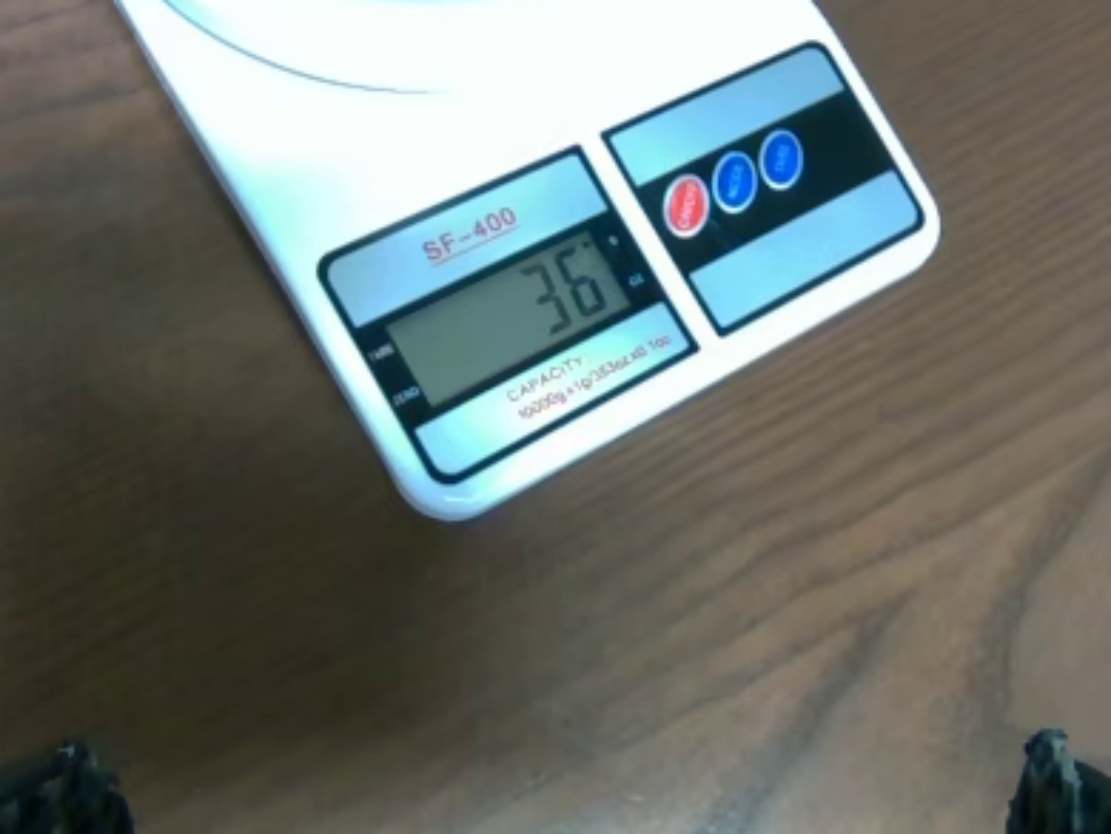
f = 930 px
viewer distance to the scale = 21.0 cm
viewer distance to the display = 20.4 cm
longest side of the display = 5.0 cm
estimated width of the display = 2.1 cm
